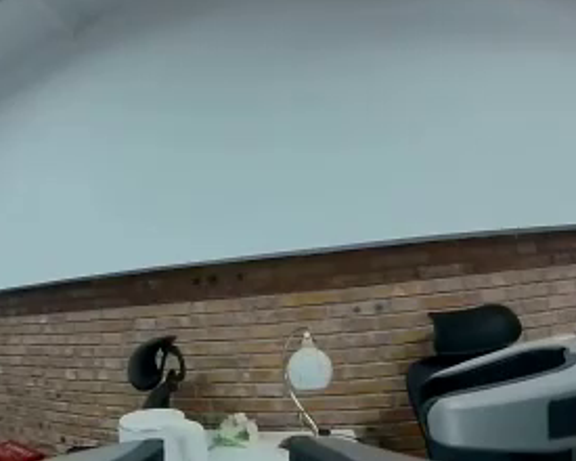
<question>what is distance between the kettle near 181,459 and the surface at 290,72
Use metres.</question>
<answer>1.42 m.</answer>
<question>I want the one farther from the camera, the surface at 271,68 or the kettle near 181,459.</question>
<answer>The surface at 271,68.</answer>
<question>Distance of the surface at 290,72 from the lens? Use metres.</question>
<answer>1.33 m.</answer>
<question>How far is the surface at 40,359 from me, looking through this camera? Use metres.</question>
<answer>1.23 m.</answer>
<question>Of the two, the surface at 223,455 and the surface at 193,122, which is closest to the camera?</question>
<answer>The surface at 223,455.</answer>
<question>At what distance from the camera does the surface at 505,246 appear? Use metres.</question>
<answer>1.21 m.</answer>
